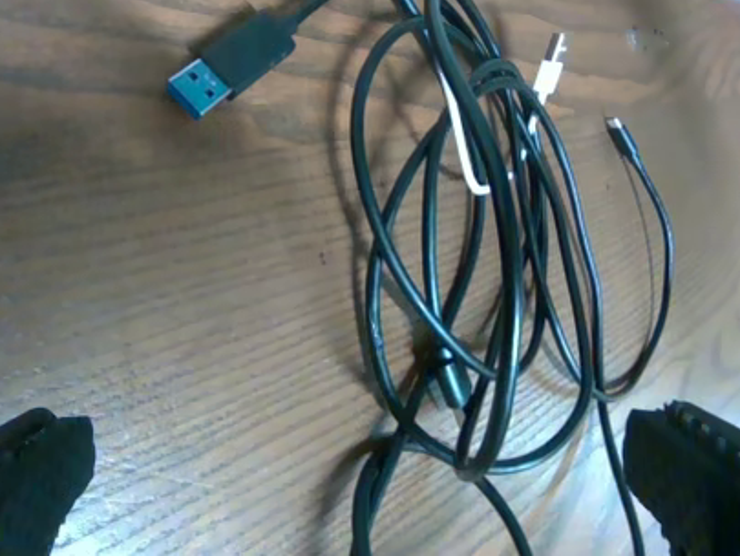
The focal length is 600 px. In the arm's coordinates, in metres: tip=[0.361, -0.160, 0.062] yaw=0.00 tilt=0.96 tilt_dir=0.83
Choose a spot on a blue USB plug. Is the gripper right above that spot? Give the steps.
Blue USB plug: at (218, 66)
Where the gripper would land: (152, 402)
Error right in the image ≈ 0.008 m
Error up in the image ≈ 0.089 m
Image right, in the arm's axes = (cos(yaw), sin(yaw)) = (cos(0.00), sin(0.00)) = (1.000, 0.000)
Image up, in the arm's axes = (-sin(yaw), cos(yaw)) = (0.000, 1.000)
Move = error right · image right + error up · image up = 0.008 · (1.000, 0.000) + 0.089 · (0.000, 1.000) = (0.008, 0.089) m
Target = tip + move = (0.361, -0.160) + (0.008, 0.089) = (0.369, -0.071) m
Length of the move = √(0.008² + 0.089²) = 0.089 m
Lined up (within 0.02 m)? 0.089 ≥ 0.02, so no
